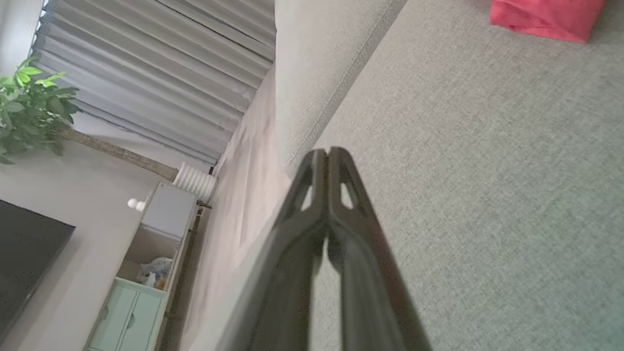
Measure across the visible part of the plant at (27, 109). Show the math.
Actual size ≈ 71.9 cm
Opposite edges: (6, 164), (40, 78)
Size in the image = √((40 - 6)² + (164 - 78)²) = 92 px
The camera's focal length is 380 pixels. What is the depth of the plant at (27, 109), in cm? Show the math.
Depth = focal length × actual size / size in the image = 380 × 71.9 / 92 = 297.0 cm
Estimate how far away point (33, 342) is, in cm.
203.8
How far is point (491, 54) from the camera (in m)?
0.222
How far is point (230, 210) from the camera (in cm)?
254.7
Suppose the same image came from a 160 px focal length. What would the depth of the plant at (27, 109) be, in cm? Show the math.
Depth = focal length × actual size / size in the image = 160 × 71.9 / 92 = 125.0 cm
